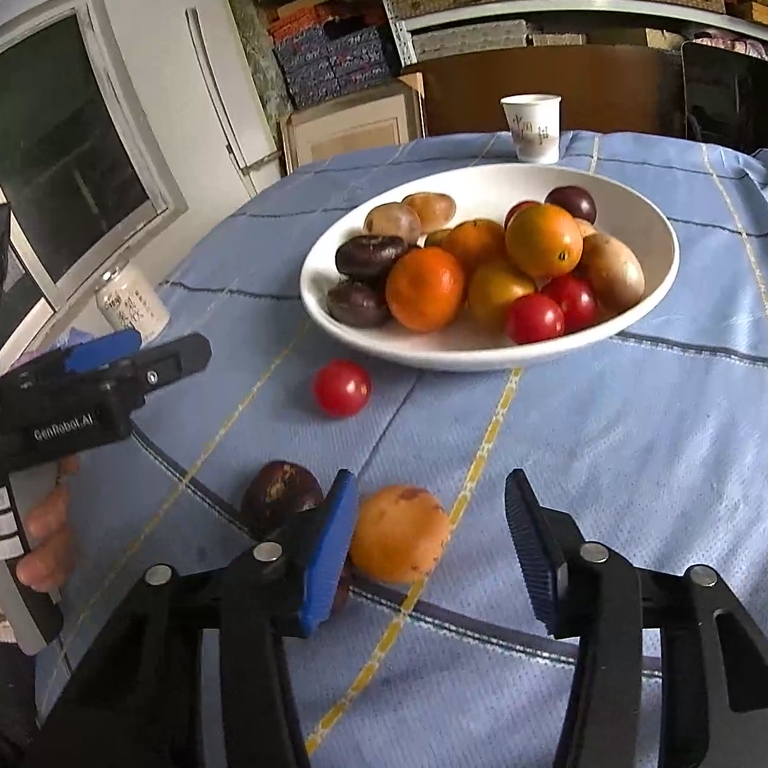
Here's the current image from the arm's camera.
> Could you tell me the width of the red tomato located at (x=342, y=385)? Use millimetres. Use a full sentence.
The real width of the red tomato located at (x=342, y=385) is roughly 29 millimetres.
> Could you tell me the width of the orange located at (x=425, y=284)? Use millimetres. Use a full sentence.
The real width of the orange located at (x=425, y=284) is roughly 42 millimetres.
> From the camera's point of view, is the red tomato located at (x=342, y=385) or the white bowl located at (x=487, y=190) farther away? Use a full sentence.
For the white bowl located at (x=487, y=190) versus the red tomato located at (x=342, y=385), the deeper object is the white bowl.
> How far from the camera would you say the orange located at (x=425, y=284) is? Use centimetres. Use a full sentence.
The orange located at (x=425, y=284) has a depth from the camera of 19 centimetres.
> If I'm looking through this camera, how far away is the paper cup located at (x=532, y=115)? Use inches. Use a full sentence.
Looking through the camera, the paper cup located at (x=532, y=115) is about 14 inches away.
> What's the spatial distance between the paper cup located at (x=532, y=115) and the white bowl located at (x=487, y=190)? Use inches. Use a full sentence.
The Euclidean distance from the paper cup located at (x=532, y=115) to the white bowl located at (x=487, y=190) measures 6 inches.
